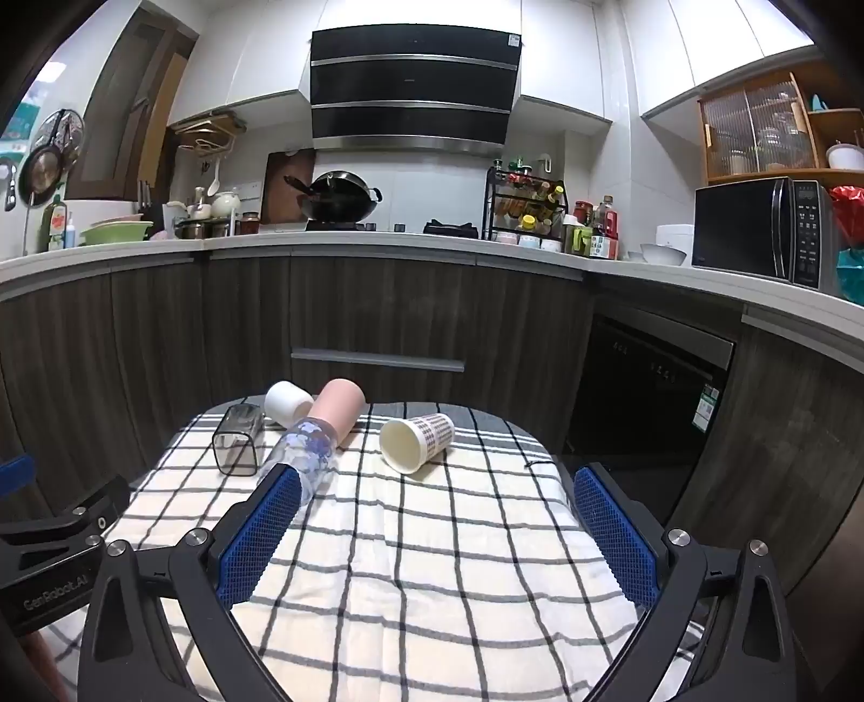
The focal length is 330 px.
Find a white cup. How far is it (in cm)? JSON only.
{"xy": [409, 442], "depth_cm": 40.3}
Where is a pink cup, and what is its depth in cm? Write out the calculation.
Pixel: (340, 400)
Opposite edges: (318, 395), (356, 420)
Apparent size = √((356 − 318)² + (420 − 395)²) = 45 px
Actual size ≈ 6.7 cm
Distance from the camera = focal length × actual size ÷ apparent size = 330 × 6.7 ÷ 45 = 49.1 cm
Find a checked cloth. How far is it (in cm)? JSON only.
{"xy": [457, 579], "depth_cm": 25.9}
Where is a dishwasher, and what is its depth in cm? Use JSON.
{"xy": [649, 396], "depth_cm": 65.3}
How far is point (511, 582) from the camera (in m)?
0.256
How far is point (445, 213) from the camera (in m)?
1.411
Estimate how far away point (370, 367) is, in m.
1.058
